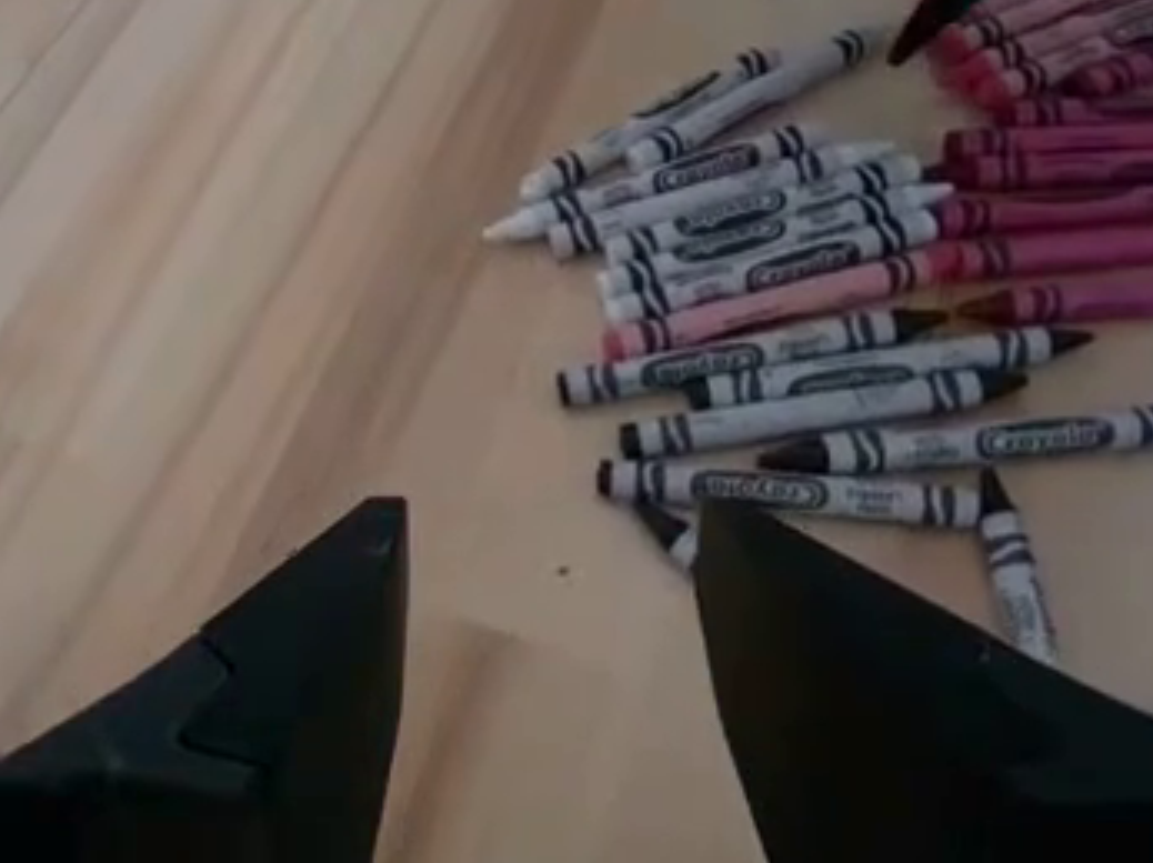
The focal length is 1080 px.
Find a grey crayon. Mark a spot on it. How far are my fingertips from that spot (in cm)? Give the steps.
Where the fingertips would meet: pixel (563, 555), depth: about 11.0 cm
Grey crayon: pixel (594, 384), depth: about 25.2 cm
Forward = object depth - fingertip depth = 25.2 - 11.0 = 14.2 cm
Right of the fingertips: about 2.0 cm
Down from the fingertips: about -1.5 cm
Straight-line distance = sqrt(forward^2 + right^2 + down^2) = sqrt(14.2^2 + 2.0^2 + (-1.5)^2) = 14.4 cm
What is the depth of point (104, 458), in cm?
26.1
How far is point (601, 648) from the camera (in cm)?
22.5
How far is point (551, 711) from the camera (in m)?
0.219
